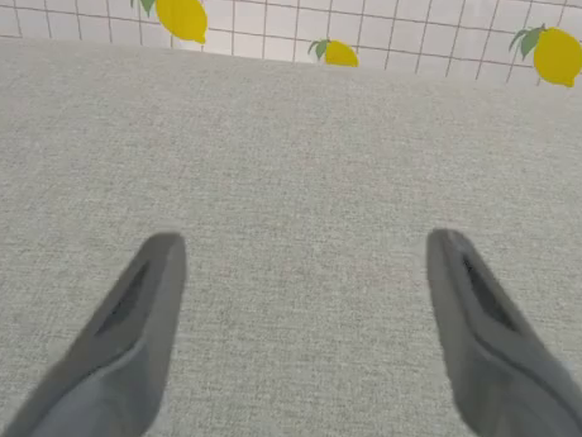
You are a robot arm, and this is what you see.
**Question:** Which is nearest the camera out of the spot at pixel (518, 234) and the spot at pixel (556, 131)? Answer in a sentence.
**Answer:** Looking at the spot at pixel (518, 234) and the spot at pixel (556, 131), the camera sits closer to the spot at pixel (518, 234).

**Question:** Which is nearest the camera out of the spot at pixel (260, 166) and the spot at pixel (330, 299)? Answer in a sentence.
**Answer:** Looking at the spot at pixel (260, 166) and the spot at pixel (330, 299), the camera sits closer to the spot at pixel (330, 299).

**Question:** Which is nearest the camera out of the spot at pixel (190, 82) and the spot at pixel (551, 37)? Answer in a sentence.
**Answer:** Looking at the spot at pixel (190, 82) and the spot at pixel (551, 37), the camera sits closer to the spot at pixel (190, 82).

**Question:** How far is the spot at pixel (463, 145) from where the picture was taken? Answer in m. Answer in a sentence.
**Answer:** The range from the camera to the spot at pixel (463, 145) is 0.364 m.

